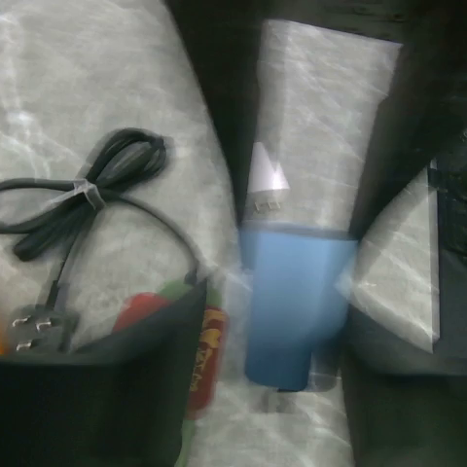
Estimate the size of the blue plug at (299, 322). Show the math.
True size ≈ 4.4 cm
Edges: (299, 227), (299, 390)
Apparent size = 390 - 227 = 163 px
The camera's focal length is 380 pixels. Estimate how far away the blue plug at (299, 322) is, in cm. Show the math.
Depth = focal length × true size / apparent size = 380 × 4.4 / 163 = 10.3 cm
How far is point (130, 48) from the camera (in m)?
0.430
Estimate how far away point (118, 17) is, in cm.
44.9
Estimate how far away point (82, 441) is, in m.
0.066
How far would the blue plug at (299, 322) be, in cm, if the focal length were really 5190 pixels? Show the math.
Depth = focal length × true size / apparent size = 5190 × 4.4 / 163 = 140.1 cm
